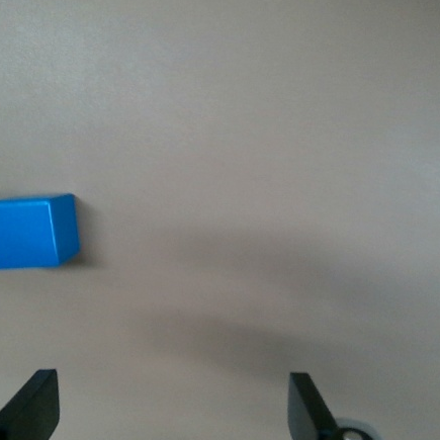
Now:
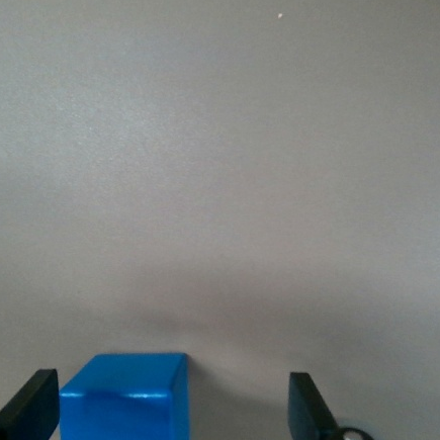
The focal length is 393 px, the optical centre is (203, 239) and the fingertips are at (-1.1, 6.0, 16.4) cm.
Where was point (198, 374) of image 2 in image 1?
[87, 211]
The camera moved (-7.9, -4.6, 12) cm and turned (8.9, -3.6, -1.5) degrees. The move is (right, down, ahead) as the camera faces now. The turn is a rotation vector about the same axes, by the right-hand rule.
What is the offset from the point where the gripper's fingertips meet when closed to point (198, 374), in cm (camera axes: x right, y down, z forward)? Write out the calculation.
Match in image 1: (87, 211)
Lens distortion: small
Corrected for the turn = (87, 211) rotated by (-8.9, 3.6, 1.5) degrees = (113, 269)
Shift in y = 269 - 374 = -105 px
Pixels from centre = 269 - 239 = 30 px
Depth = (focal length * move down - pixels from centre * move ahead) / shift = (393 * (-4.6) - 30 * 12) / (-105) = (-1807.8 - 360) / (-105) = -2167.8 / (-105) = 20.6 cm
Right of the camera = (x - centre x) * depth / focal length = (198 - 203) * 20.6 / 393 = -0.3 cm
Down from the camera = (y - centre y) * depth / focal length = (374 - 239) * 20.6 / 393 = 7.1 cm
Offset = (right, down, depth) - fingertips = (-0.3, 7.1, 20.6) - (-1.1, 6.0, 16.4) = (0.8, 1.1, 4.2) cm
Between the fingers? no
